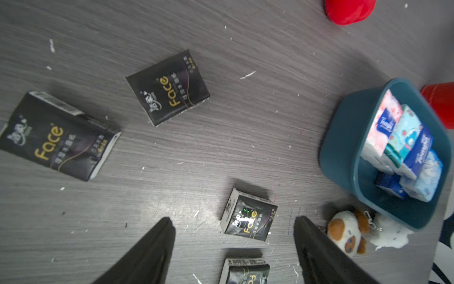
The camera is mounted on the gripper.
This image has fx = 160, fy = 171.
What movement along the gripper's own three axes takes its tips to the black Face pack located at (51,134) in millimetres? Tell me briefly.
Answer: 140 mm to the left, 34 mm up and 49 mm forward.
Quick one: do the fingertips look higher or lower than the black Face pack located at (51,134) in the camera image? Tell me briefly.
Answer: In the camera image, the fingertips appear lower than the black Face pack located at (51,134).
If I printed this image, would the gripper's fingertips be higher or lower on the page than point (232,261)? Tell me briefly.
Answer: In the image, the gripper's fingertips appear higher than point (232,261).
